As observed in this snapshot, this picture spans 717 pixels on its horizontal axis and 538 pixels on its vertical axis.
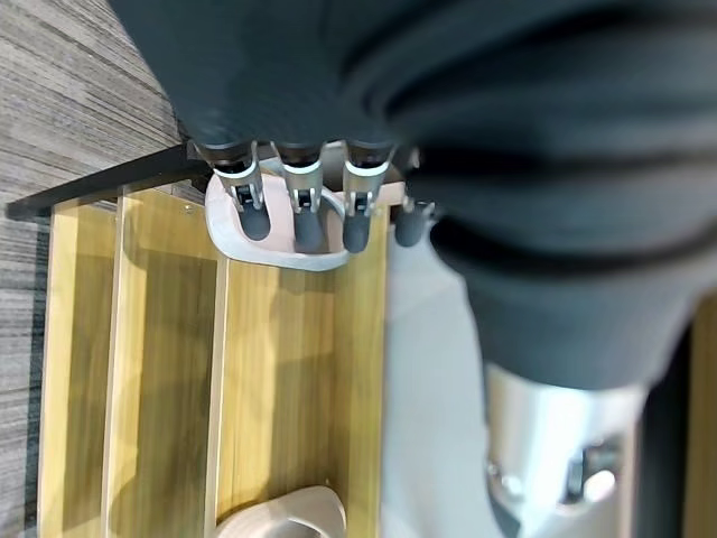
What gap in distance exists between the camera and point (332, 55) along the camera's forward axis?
0.06m

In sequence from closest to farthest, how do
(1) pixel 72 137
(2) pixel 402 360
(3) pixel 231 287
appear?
(3) pixel 231 287, (2) pixel 402 360, (1) pixel 72 137

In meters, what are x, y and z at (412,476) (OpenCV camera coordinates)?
(0.067, 0.270, 0.514)

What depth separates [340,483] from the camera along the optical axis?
1.792 feet

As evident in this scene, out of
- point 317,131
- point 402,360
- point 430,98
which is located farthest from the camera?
point 402,360

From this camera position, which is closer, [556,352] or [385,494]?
[556,352]

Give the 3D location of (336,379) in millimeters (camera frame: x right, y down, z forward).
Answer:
(-48, 139, 559)

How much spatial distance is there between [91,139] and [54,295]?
311 mm

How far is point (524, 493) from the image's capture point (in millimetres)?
86

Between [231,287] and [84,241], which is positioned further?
[84,241]

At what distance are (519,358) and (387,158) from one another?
0.08 meters

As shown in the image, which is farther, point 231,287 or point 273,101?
point 231,287

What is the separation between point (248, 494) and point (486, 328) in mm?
417

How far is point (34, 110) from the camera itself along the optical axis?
56.0 centimetres

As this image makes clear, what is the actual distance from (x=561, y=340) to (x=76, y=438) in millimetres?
731

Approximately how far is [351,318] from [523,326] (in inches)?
19.25

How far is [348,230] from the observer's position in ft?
0.62

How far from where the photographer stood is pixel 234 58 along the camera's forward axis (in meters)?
0.06

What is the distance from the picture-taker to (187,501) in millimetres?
530

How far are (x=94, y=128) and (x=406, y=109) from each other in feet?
2.70

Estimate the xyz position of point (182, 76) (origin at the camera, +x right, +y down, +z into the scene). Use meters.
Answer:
(-0.036, -0.042, 0.068)

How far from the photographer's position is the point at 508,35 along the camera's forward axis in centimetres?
4.2

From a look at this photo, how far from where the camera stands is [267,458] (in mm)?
428
